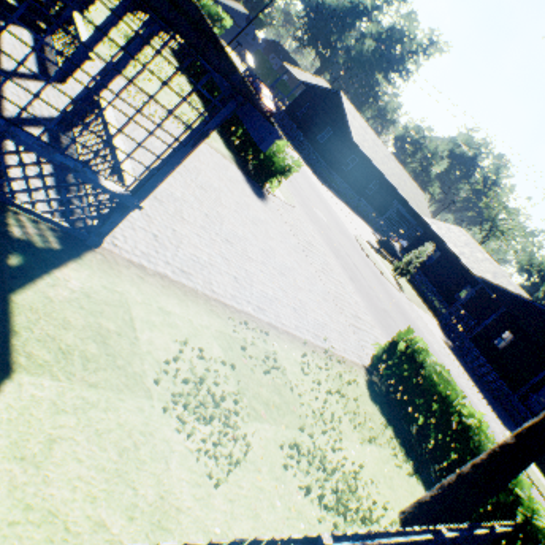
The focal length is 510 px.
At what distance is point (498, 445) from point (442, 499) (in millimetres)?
1469

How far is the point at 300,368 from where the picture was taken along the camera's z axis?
1165cm

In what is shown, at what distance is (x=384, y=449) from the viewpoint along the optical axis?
479 inches

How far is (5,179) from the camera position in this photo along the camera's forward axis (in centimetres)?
737

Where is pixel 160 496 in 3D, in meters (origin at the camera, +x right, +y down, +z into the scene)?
(-1.21, 2.49, 6.10)

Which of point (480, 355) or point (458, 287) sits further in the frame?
point (458, 287)

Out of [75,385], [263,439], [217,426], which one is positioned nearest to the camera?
[75,385]

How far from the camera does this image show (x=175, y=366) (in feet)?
26.3

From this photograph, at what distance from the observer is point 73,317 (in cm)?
705

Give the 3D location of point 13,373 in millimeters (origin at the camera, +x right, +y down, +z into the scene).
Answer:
(-2675, 1026, 5744)

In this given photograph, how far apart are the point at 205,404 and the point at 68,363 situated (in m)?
2.20

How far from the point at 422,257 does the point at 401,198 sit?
20939 mm

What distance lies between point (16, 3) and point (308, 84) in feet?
139

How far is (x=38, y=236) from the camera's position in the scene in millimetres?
7677

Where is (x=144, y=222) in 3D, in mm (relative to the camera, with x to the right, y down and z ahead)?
(-2560, -1065, 10704)

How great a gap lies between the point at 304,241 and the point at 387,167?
34507 mm

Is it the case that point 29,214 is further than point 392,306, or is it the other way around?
point 392,306

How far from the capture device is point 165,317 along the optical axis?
8780 mm

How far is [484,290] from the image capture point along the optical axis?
1614 inches

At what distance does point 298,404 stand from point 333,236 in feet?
60.4

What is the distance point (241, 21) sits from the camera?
3034 inches

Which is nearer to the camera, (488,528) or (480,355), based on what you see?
(488,528)

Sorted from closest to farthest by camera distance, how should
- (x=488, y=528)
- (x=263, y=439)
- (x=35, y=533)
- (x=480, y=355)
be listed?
(x=35, y=533), (x=263, y=439), (x=488, y=528), (x=480, y=355)
